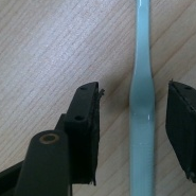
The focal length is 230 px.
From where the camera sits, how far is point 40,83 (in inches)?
4.83

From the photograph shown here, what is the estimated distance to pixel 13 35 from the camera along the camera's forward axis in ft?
0.38

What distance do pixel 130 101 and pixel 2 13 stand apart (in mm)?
78

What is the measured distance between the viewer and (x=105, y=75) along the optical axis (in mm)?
116

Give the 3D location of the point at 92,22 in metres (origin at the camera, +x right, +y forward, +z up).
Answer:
(-0.002, 0.110, 0.036)

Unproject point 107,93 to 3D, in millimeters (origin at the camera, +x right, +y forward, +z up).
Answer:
(5, 119, 2)

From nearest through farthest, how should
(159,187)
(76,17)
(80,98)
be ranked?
(80,98) → (76,17) → (159,187)

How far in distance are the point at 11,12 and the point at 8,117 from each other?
5.7cm

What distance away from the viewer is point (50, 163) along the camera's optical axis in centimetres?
6.2

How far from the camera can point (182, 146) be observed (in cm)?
8.1

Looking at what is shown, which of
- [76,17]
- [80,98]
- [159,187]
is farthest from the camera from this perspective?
[159,187]

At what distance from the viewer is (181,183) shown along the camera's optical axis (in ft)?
0.42

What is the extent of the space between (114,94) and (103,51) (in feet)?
0.08

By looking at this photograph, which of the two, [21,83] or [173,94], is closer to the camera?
[173,94]

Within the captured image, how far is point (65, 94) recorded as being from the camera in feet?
0.40

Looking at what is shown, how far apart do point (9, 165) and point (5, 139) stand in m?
0.02

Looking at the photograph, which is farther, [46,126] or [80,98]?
[46,126]

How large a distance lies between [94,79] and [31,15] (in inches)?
1.75

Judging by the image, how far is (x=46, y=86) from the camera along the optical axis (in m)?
0.12

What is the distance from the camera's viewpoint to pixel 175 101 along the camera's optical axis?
0.09 m

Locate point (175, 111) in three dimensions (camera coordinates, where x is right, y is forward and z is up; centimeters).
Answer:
(2.9, 8.6, -0.5)

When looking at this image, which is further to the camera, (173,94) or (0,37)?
(0,37)

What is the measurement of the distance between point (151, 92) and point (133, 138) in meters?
0.03
